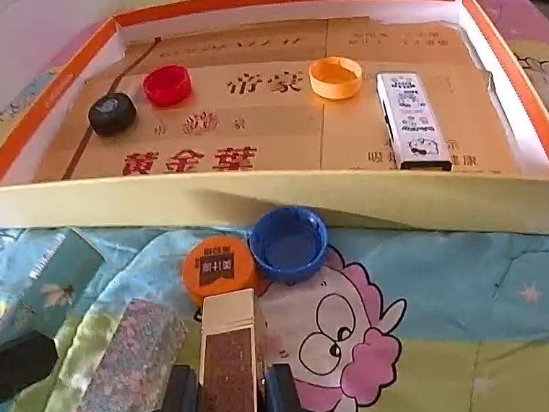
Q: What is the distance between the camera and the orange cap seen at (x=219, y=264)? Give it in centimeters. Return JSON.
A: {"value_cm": 17.5}
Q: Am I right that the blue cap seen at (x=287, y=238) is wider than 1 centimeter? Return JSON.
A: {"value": true}
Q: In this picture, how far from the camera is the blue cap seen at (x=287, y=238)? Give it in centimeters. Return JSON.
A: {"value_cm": 18.2}
